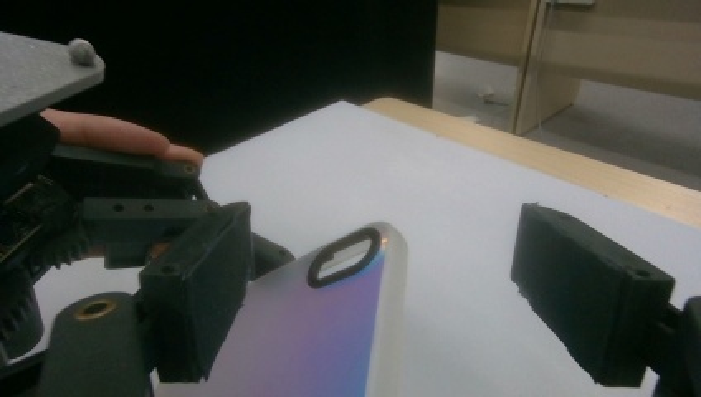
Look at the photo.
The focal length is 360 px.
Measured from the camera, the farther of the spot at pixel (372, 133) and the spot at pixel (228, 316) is the spot at pixel (372, 133).
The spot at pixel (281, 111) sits one hundred thirty centimetres from the camera.
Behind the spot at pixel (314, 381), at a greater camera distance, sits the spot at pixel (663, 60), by one hundred fourteen centimetres.
